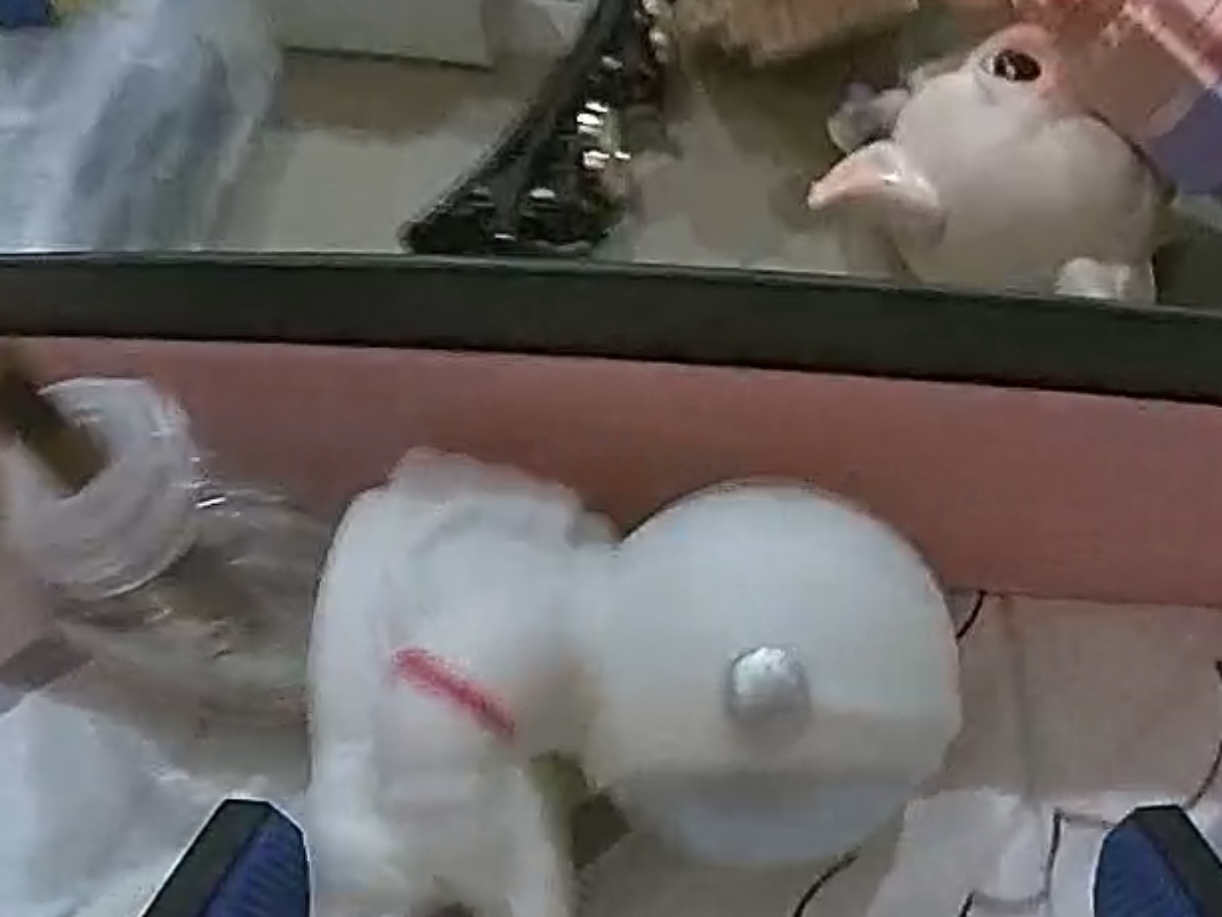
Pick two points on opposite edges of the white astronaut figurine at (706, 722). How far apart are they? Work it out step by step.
True size ≈ 6.4 cm
Edge pixels: (309, 686), (949, 744)
Size in the image = √((949 − 309)² + (744 − 686)²) = 643 px
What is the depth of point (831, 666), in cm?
11.4
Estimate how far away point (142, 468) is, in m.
0.120
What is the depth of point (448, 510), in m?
0.127
